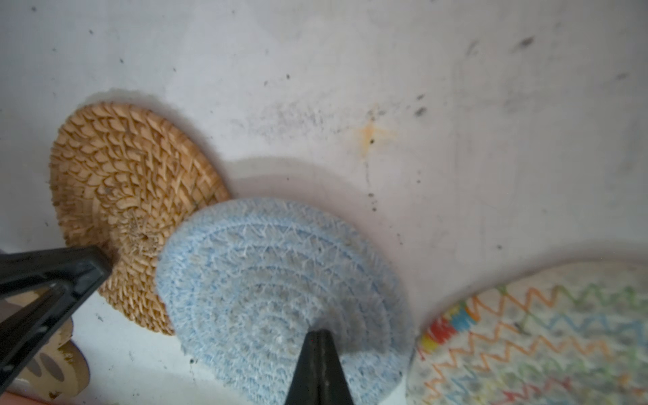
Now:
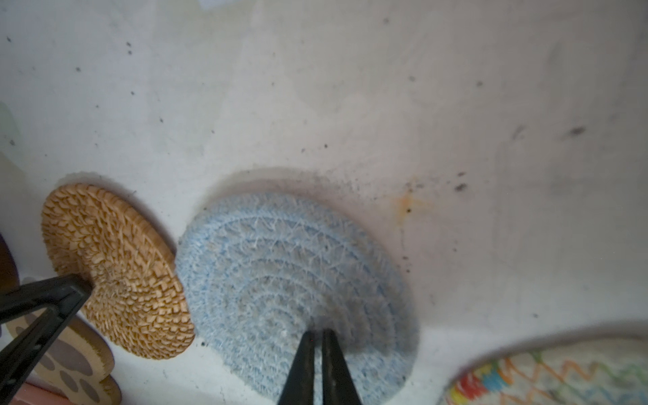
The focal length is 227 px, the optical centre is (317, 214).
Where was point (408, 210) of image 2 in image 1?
[371, 140]
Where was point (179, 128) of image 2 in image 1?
[140, 68]
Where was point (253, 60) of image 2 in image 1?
out of view
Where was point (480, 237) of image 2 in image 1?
[442, 164]
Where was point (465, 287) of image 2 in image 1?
[430, 221]
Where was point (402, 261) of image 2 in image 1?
[367, 198]
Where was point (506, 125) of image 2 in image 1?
[460, 41]
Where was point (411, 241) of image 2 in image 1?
[376, 175]
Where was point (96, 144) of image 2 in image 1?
[54, 93]
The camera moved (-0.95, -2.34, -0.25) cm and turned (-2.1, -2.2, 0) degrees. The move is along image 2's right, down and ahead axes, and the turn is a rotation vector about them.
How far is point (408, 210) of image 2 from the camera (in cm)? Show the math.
Match in image 1: (371, 140)
Lens distortion: small
With the camera's turn undone = (371, 140) rotated by (2.1, 2.2, 0) degrees = (381, 130)
Disparity in y = 130 - 210 = -80 px
Pixels from centre = 130 - 214 = -84 px
Depth = (focal length * move down - pixels from centre * move ahead) / disparity = (227 * (-2.34) - (-84) * (-0.25)) / (-80) = (-531.18 - 21) / (-80) = -552.18 / (-80) = 6.9 cm
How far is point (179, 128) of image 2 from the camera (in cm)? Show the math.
Match in image 1: (140, 68)
Lens distortion: small, but non-square pixels can throw off triangulation
Depth ~ 8.9 cm
